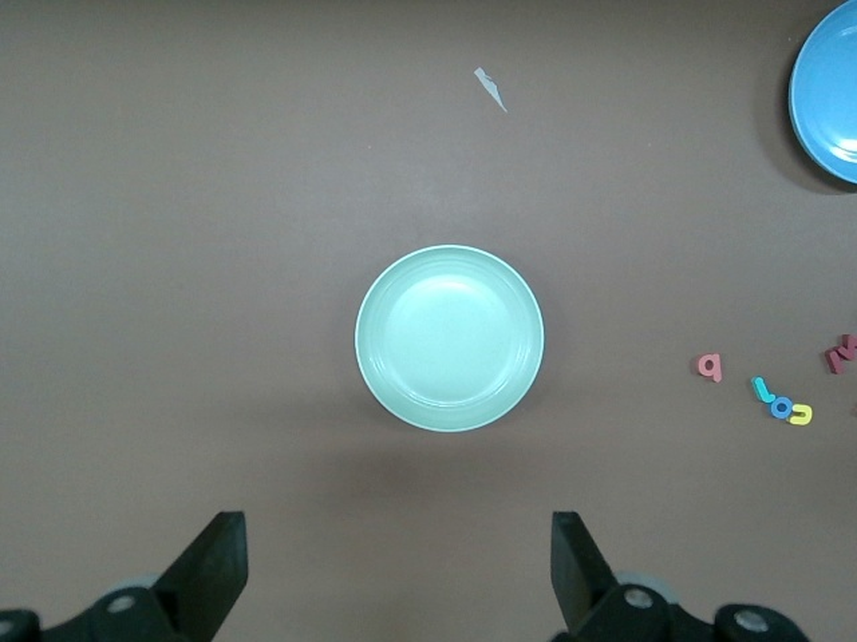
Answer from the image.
[INFO] lateral and vertical TCP move to the glossy green plate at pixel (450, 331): Right: 29 millimetres / up: 23 millimetres
[INFO] camera range to the glossy green plate: 562 millimetres
